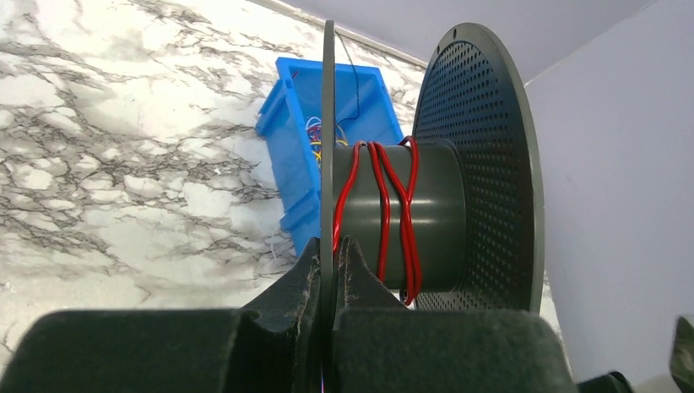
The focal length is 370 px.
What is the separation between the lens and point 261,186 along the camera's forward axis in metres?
0.477

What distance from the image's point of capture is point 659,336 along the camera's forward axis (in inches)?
23.15

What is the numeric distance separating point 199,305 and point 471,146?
34.6cm

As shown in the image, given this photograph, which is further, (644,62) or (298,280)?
(644,62)

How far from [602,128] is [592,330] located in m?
0.393

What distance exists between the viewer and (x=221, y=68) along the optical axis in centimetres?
51.0

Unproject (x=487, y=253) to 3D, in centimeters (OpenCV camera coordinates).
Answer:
(5.3, 2.2, 13.8)

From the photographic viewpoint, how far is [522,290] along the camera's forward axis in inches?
4.57

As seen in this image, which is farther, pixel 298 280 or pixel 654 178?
pixel 654 178

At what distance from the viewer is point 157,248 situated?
0.390m

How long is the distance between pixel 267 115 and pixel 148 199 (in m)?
0.168

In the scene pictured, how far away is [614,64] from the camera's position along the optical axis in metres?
0.710

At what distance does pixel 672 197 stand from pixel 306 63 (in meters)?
0.640

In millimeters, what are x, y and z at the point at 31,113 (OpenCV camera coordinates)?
(-323, -85, 376)

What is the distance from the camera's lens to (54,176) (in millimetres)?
366

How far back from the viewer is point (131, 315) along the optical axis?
0.112 feet

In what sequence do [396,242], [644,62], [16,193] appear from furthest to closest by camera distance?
[644,62] > [16,193] > [396,242]

